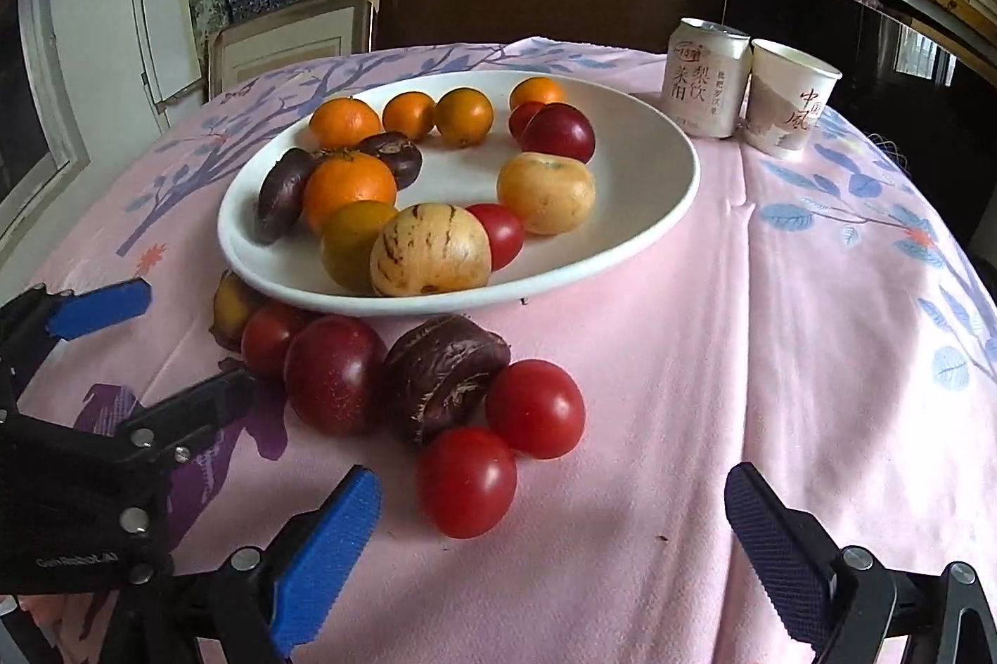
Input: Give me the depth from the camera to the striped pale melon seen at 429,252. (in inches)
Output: 4.8in
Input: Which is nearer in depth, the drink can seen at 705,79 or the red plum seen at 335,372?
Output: The red plum
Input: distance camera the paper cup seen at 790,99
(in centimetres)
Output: 23.9cm
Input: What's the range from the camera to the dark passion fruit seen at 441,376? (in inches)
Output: 4.6in
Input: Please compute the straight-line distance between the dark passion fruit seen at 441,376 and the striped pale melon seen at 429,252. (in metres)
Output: 0.037m
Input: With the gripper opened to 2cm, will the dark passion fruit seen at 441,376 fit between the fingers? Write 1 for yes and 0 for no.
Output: 0
